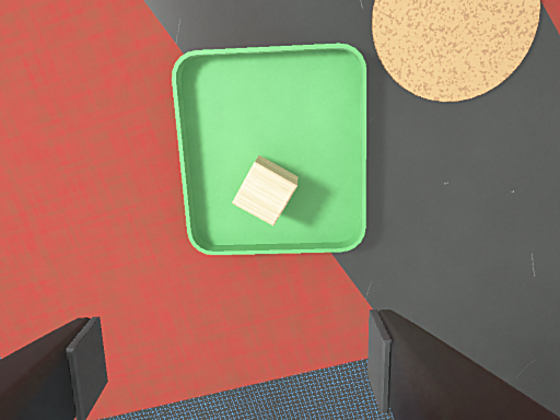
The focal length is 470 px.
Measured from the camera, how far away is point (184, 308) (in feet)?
1.200

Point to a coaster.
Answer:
[453, 43]

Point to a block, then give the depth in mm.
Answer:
(266, 190), 301 mm

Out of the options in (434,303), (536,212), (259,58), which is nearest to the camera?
(259,58)

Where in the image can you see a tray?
(282, 127)

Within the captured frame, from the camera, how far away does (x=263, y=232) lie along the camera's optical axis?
1.122 feet

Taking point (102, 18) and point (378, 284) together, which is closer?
point (102, 18)

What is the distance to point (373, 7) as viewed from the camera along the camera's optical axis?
0.300 m

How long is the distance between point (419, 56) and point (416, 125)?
45 mm

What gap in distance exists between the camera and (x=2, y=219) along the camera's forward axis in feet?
1.157

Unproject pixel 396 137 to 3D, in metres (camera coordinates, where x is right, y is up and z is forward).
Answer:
(0.081, 0.050, 0.322)

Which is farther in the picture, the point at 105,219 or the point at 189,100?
the point at 105,219

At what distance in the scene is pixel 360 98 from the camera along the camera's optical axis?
0.311m

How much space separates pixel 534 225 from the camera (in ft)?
1.097

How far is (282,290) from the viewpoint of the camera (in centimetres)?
35.8

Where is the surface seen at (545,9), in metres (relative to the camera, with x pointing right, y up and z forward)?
(0.169, 0.128, 0.296)

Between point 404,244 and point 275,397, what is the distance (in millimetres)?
1228

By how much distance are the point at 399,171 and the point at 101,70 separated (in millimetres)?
219

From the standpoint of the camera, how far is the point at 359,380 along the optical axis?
4.604 ft

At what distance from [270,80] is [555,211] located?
221 millimetres
